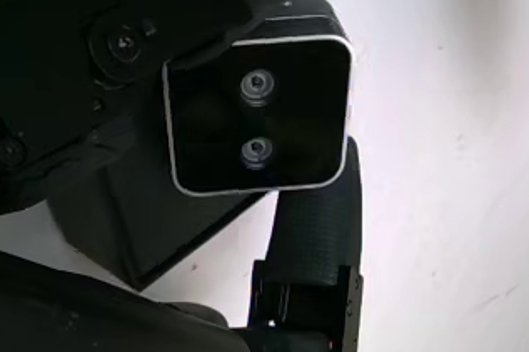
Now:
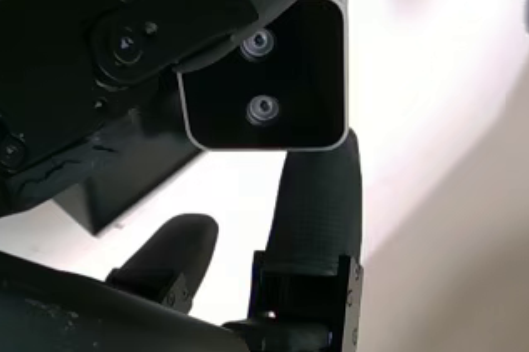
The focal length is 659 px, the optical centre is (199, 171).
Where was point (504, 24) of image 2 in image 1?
out of view
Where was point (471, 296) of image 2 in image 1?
out of view
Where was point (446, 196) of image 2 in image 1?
out of view
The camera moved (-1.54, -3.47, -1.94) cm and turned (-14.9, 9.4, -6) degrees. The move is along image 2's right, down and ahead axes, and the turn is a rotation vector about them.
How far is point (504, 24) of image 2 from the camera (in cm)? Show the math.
Same point in image 1: out of view, so can't triangulate
Estimated depth ≈ 62.3 cm
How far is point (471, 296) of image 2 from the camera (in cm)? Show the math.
Same point in image 1: out of view, so can't triangulate
Estimated depth ≈ 103.4 cm
